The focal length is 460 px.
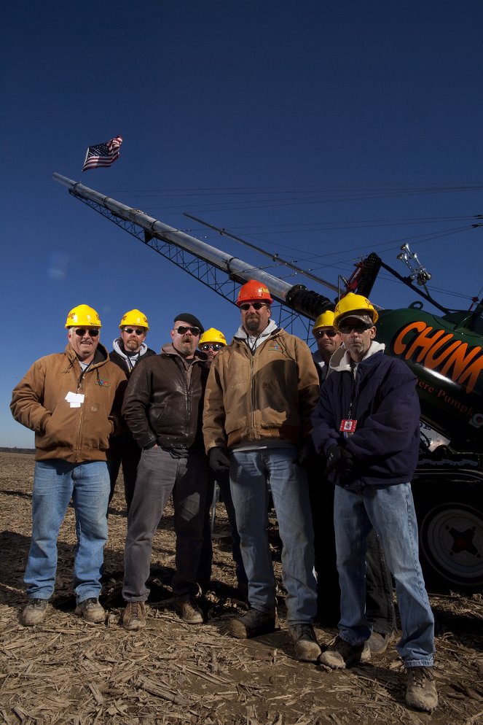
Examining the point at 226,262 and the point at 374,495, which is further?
the point at 226,262

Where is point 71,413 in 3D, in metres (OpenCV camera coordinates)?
(-1.47, 0.44, 4.02)

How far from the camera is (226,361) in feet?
13.3

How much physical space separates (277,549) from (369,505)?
4.01 meters

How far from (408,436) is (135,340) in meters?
3.54

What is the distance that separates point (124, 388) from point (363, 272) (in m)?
8.76

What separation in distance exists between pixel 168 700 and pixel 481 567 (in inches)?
135

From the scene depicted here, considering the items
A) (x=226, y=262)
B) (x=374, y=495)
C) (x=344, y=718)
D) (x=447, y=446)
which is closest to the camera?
(x=344, y=718)

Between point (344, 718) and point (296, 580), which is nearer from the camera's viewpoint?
point (344, 718)

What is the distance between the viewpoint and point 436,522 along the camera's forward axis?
4.87 m

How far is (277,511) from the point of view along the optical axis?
355 centimetres

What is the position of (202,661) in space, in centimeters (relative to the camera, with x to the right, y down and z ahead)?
(-26, 200, 310)

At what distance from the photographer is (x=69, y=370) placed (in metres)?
4.18

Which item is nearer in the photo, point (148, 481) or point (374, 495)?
point (374, 495)

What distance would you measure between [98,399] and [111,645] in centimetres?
194

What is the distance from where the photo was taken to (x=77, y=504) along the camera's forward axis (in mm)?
4043

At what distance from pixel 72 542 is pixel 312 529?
14.4 ft

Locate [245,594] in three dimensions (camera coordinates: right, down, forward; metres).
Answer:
(0.04, 2.22, 4.43)

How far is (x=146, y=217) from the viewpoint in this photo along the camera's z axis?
30.0 metres

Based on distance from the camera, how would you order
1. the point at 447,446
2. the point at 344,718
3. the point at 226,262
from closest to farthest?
the point at 344,718
the point at 447,446
the point at 226,262

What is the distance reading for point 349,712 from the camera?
257 centimetres

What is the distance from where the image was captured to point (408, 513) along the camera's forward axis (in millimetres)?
2945

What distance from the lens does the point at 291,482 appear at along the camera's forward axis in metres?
3.55
